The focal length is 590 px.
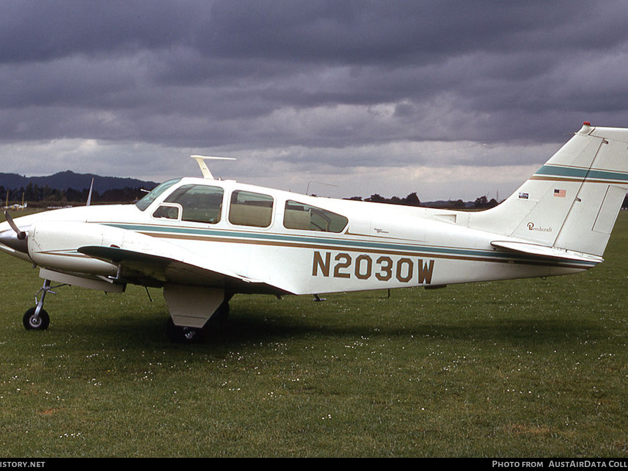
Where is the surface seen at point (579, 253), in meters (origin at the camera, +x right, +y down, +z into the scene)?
(4.13, 0.28, 9.17)

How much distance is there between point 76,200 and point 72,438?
47.0 m

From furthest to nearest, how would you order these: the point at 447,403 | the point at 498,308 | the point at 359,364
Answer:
the point at 498,308 > the point at 359,364 > the point at 447,403

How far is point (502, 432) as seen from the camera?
5.34 metres

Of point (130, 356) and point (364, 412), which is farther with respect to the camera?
point (130, 356)

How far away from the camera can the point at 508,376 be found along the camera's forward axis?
23.3 ft

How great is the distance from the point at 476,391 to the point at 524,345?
250cm

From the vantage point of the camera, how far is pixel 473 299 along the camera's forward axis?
44.0 ft

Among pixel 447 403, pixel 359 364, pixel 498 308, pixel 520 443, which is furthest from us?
pixel 498 308

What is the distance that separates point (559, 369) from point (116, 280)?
241 inches

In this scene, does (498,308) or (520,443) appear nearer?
(520,443)

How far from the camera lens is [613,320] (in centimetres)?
1064

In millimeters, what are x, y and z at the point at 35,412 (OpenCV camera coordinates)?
(-2749, 1745, 5853)

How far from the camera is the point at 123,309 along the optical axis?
1178 cm

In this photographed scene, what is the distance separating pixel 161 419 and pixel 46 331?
4718 millimetres

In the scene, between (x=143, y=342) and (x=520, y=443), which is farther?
(x=143, y=342)

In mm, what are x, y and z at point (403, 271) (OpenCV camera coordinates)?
(1386, 560, 9171)

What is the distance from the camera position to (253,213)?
29.6ft

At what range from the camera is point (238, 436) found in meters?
5.29

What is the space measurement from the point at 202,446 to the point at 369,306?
7533 mm

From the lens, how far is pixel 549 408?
237 inches

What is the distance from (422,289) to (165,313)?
6.64 metres

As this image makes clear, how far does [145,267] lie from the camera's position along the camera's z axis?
25.7 ft
